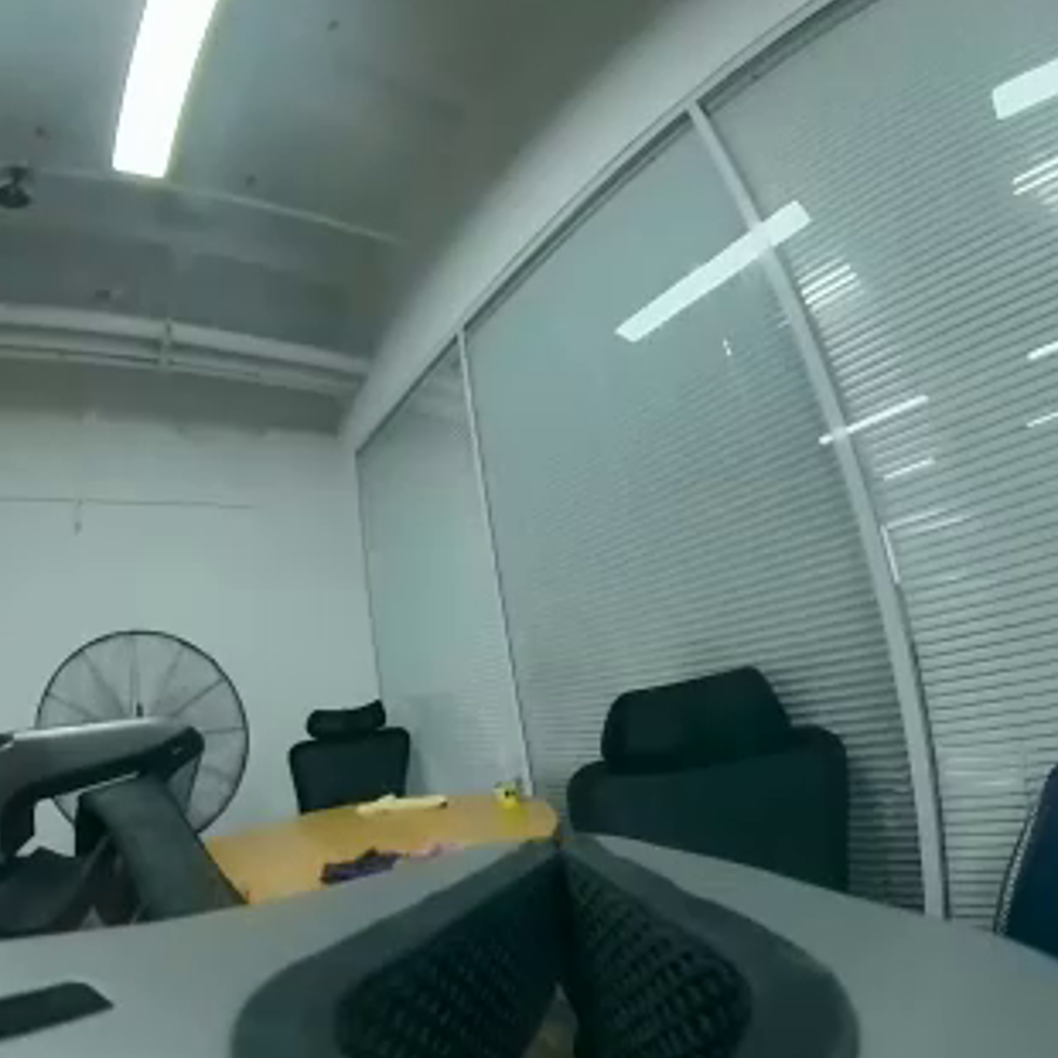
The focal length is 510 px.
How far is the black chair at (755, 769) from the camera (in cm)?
92.1
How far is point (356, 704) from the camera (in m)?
2.21
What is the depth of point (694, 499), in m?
1.11
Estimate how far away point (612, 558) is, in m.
1.27
